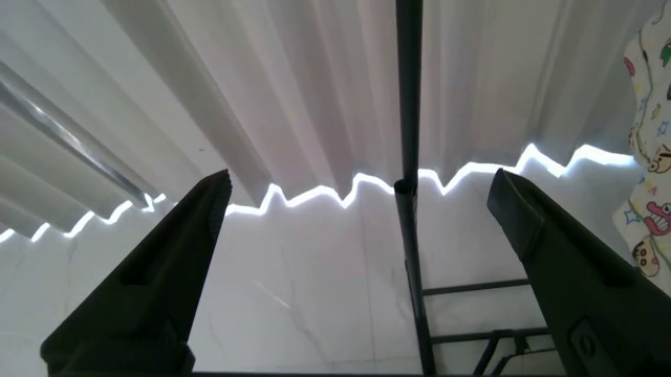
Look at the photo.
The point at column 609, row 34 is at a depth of 86 centimetres.
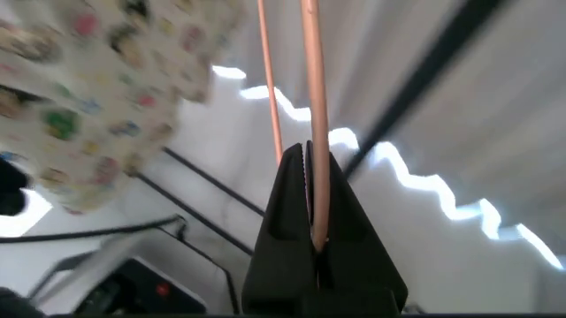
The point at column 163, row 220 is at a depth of 107 centimetres.
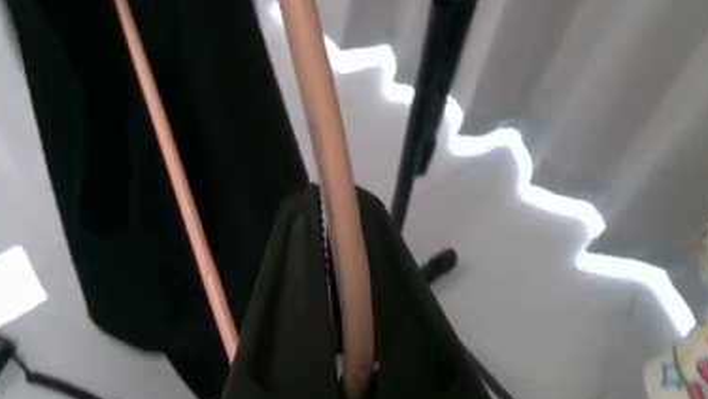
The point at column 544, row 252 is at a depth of 131 centimetres.
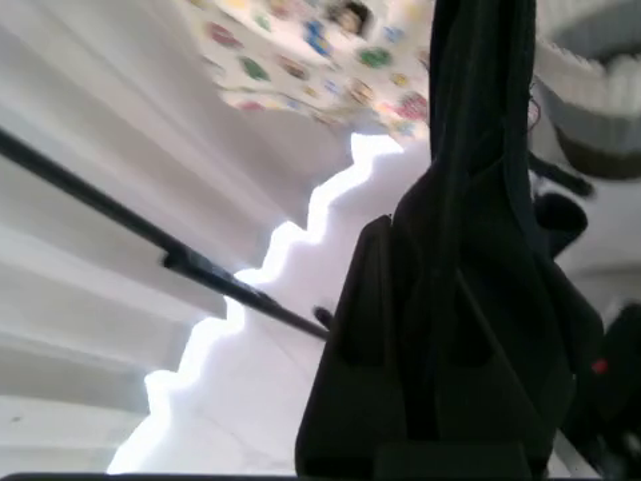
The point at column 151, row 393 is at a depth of 140 centimetres.
